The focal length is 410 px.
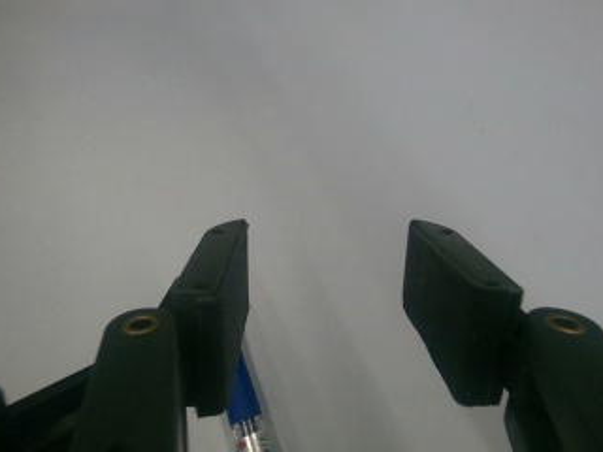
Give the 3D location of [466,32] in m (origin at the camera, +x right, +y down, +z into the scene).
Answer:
(0.109, -0.128, 0.275)

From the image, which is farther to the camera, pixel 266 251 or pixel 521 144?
pixel 521 144

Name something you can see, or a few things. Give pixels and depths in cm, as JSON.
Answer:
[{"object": "pen", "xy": [249, 417], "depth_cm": 14.2}]

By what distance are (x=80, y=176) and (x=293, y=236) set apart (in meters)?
0.12

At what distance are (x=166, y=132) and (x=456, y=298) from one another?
0.19 metres

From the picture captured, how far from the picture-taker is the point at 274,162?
0.21m

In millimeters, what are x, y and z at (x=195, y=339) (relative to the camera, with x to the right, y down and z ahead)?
(-18, 19, 68)

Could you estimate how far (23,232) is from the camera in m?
0.19

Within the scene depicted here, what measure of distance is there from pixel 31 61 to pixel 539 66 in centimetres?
32.0

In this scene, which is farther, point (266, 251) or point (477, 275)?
point (266, 251)

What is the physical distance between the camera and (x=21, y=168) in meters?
0.21

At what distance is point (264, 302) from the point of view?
173 mm

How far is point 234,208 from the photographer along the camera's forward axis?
0.20 m

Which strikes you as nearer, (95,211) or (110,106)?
(95,211)

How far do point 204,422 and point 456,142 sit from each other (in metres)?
0.18

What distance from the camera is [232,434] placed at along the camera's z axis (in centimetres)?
14.8

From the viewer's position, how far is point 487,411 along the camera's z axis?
0.497 ft

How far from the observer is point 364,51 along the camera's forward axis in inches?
10.36
